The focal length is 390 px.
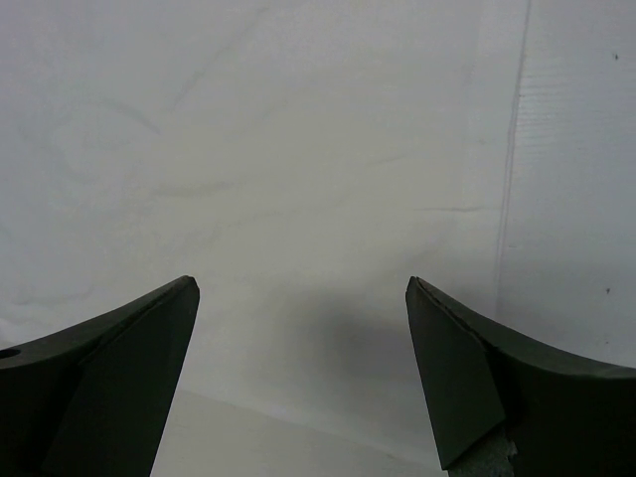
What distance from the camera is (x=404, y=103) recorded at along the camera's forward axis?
0.700 feet

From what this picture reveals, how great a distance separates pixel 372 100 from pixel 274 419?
211 mm

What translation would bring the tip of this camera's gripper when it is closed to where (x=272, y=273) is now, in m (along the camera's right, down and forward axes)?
(-0.023, 0.002, 0.098)

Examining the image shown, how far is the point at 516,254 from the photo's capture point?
0.206 metres

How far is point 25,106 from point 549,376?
0.364 m

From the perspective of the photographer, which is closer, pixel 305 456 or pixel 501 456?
pixel 501 456

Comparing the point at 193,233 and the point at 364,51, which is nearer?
the point at 364,51

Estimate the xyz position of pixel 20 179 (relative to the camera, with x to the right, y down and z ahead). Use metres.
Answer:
(-0.231, -0.050, 0.297)

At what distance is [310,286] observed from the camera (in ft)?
0.792

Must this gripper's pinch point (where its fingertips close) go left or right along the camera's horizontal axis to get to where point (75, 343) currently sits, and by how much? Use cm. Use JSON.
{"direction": "left", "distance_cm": 4.6}

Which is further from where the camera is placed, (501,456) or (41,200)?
(41,200)

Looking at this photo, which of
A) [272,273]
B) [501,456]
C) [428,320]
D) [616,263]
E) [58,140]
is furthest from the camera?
[58,140]

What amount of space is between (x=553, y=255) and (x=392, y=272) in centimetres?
8.4

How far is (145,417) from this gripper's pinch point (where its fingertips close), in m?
0.067

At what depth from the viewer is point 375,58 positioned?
0.215 meters

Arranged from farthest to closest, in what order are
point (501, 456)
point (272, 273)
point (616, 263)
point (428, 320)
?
point (272, 273)
point (616, 263)
point (428, 320)
point (501, 456)

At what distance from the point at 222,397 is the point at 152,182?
0.156m

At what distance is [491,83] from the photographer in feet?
0.656

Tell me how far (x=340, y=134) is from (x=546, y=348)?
0.170 m

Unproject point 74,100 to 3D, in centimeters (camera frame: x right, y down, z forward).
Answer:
(-17.5, -10.3, 27.5)

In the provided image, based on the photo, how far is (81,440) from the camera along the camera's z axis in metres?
0.078

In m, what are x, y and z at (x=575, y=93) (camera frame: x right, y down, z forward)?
(0.127, -0.074, 0.190)

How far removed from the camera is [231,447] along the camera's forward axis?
27.2 centimetres

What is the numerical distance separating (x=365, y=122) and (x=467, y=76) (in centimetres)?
5.8

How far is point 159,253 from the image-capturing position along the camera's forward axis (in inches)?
10.61

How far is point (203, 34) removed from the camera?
0.794ft

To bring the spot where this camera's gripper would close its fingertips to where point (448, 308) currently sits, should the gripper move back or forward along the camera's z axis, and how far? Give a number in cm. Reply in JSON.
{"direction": "back", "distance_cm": 3.9}
